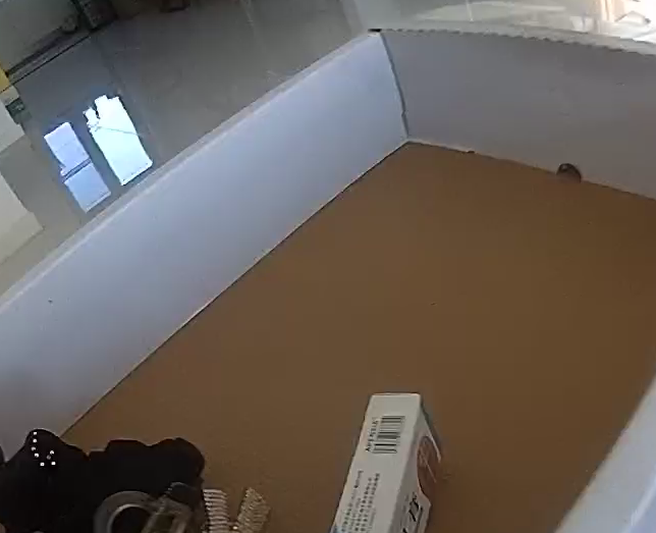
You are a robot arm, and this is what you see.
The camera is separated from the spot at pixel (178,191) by 369 mm.
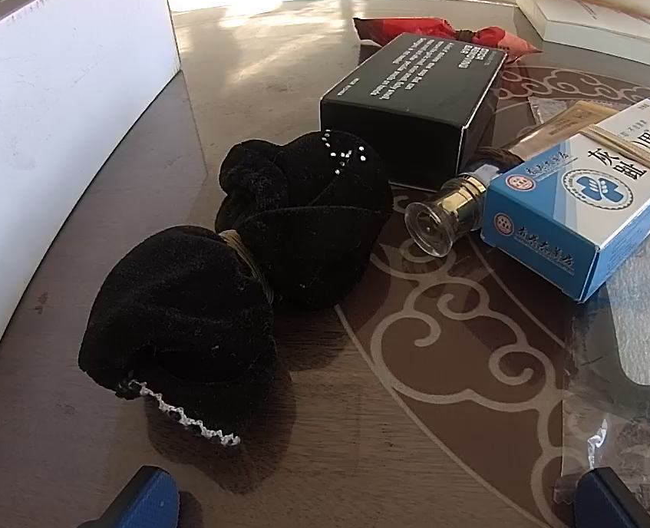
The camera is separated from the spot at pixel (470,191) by 156 mm.
